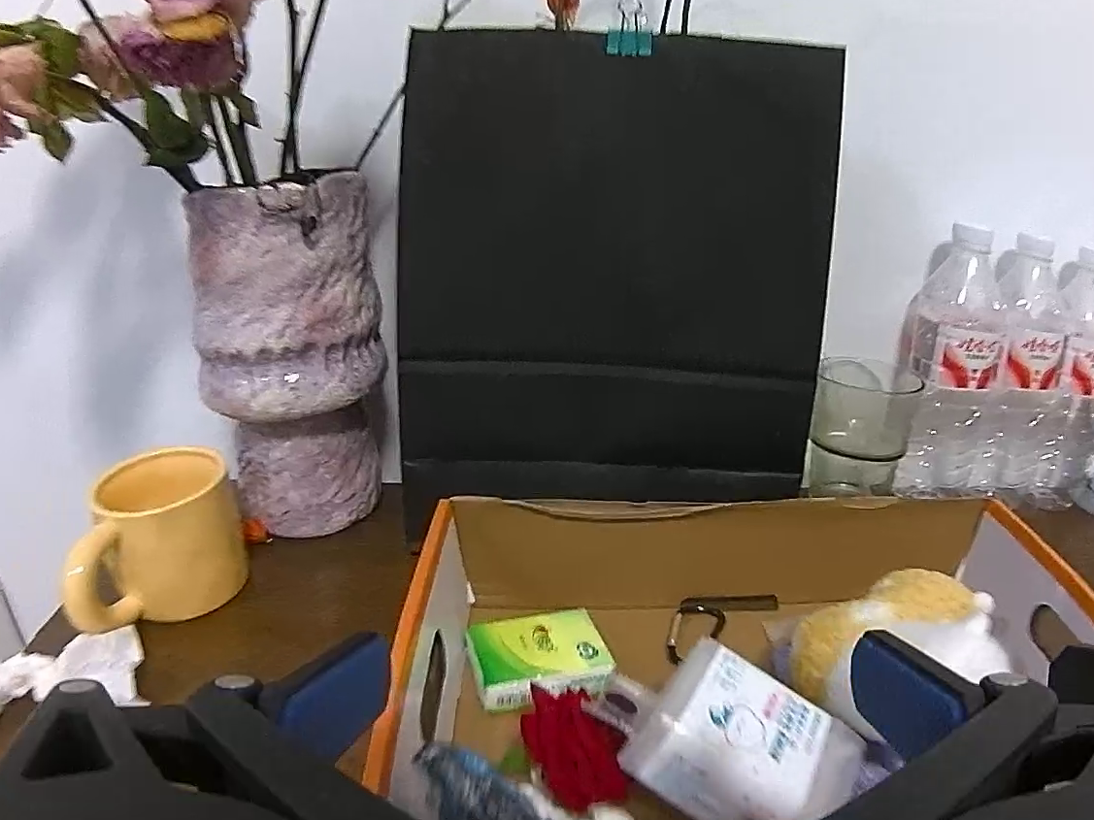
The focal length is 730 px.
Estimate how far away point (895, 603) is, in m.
0.317
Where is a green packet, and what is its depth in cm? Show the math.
Location: (558, 651)
Edges: (474, 671), (605, 645)
Apparent size = √((605 - 474)² + (671 - 645)²) = 134 px
Physical size ≈ 6.7 cm
Distance = focal length · physical size / apparent size = 730 · 6.7 / 134 = 36.5 cm
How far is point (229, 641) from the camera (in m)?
0.367
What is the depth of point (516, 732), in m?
0.326
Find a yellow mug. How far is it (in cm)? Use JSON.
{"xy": [170, 529], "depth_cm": 35.6}
